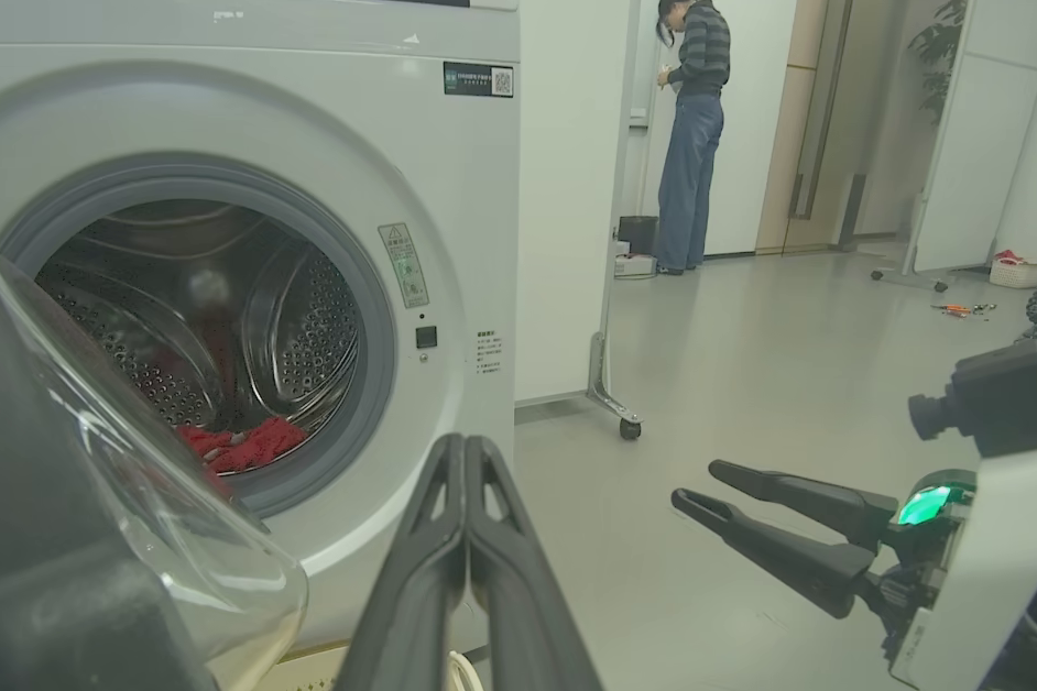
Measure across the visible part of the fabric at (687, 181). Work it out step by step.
Actual size ≈ 88.5 cm
Opposite edges: (674, 268), (701, 95)
Size in pixels = sqrt((701 - 674)^2 + (268 - 95)^2) = 175 px
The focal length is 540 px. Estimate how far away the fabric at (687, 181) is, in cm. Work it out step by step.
Distance from the camera = focal length * actual size / size in pixels = 540 * 88.5 / 175 = 273.1 cm
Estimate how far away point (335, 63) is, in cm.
38.9
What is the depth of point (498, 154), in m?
0.459
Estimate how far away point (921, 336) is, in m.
1.985
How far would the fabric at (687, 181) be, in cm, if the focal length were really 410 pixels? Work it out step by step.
Distance from the camera = focal length * actual size / size in pixels = 410 * 88.5 / 175 = 207.3 cm
